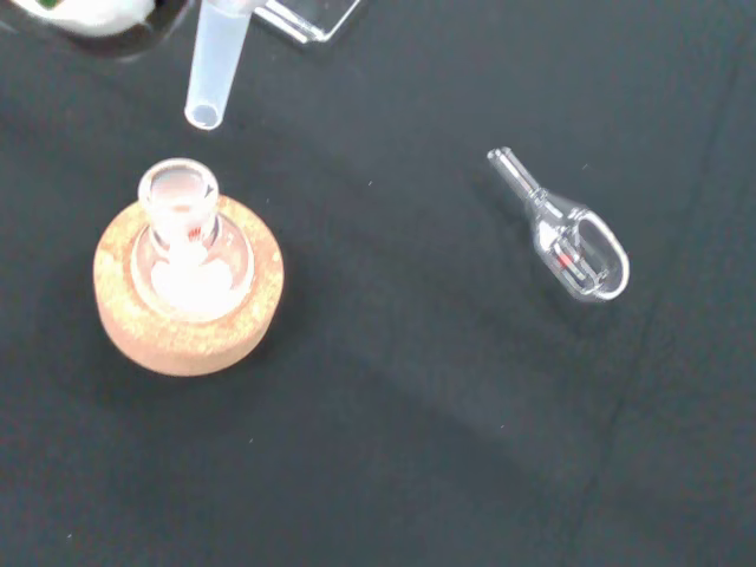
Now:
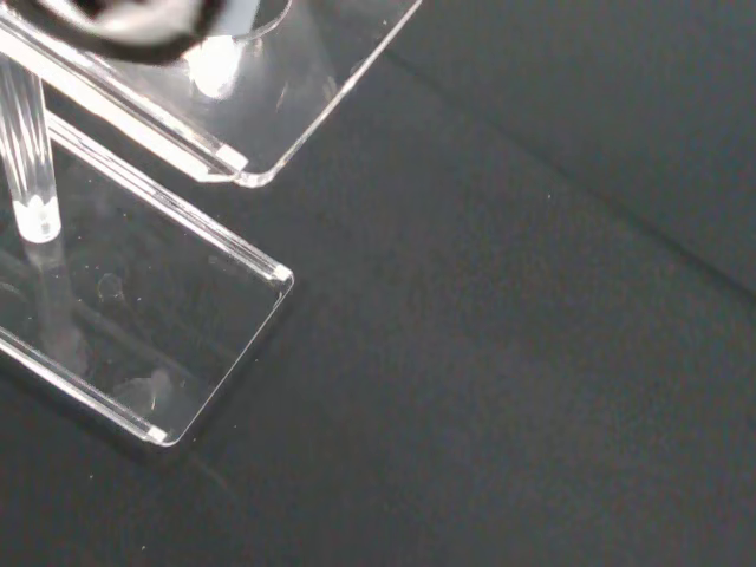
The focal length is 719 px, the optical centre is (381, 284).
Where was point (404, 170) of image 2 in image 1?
out of view
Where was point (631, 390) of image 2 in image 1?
[643, 52]
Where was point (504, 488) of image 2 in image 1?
[552, 98]
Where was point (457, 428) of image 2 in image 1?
[516, 61]
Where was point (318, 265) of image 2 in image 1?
out of view
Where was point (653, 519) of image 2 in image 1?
[661, 128]
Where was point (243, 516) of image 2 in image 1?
[374, 92]
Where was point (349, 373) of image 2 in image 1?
[436, 20]
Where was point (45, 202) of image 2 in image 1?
out of view
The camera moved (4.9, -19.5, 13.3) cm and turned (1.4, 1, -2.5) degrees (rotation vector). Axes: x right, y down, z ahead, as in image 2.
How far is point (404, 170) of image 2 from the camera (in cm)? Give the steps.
Match in image 1: out of view, so can't triangulate
Estimated depth ≈ 39.2 cm
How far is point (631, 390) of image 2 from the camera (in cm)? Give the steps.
Match in image 1: (643, 52)
Lens distortion: small
Corrected for the turn = (643, 52) rotated by (-1.4, -1, 2.5) degrees = (636, 84)
Parallax in y = 84 − 390 = -306 px
Pixels from centre = 84 − 284 = -200 px
Depth = (focal length × move down − pixels from centre × move ahead) / parallax = (719 × (-19.5) − (-200) × 13.3) / (-306) = (-14020.5 − (-2660)) / (-306) = -11360.5 / (-306) = 37.1 cm
